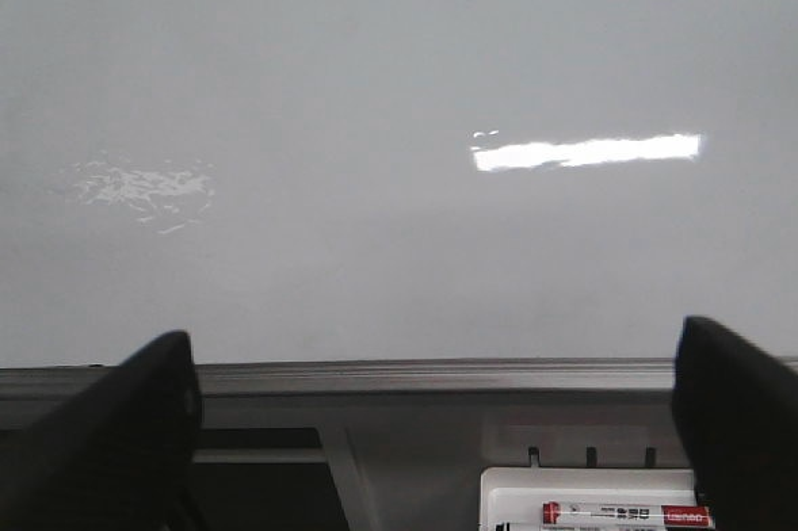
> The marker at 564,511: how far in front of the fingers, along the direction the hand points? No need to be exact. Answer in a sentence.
For the fingertips to be even with the marker at 564,511, the arm must advance 0.25 m.
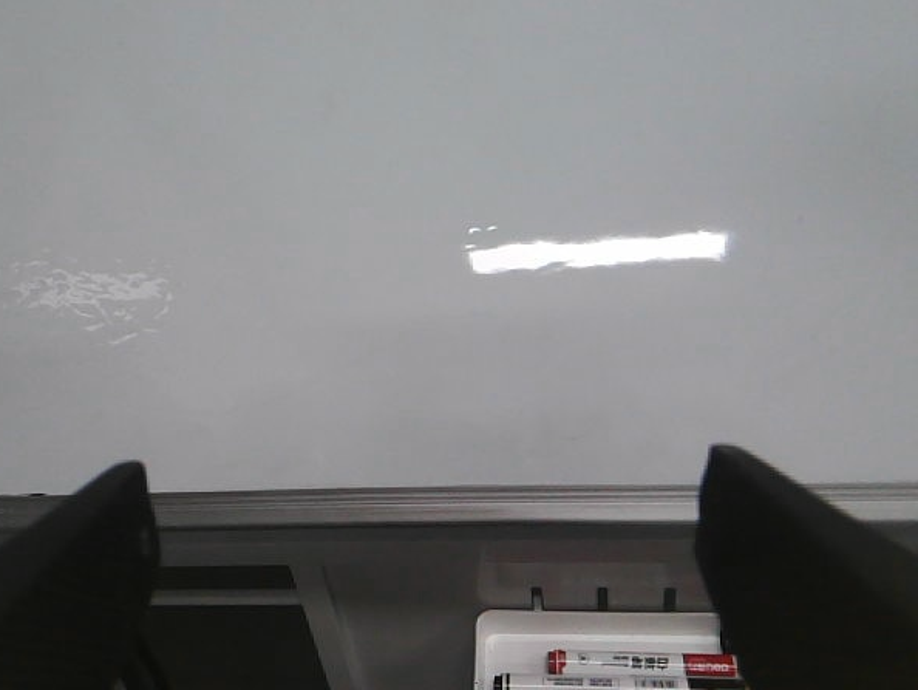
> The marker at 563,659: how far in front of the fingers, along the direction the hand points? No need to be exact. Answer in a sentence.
For the fingertips to be even with the marker at 563,659, the arm must advance 0.25 m.
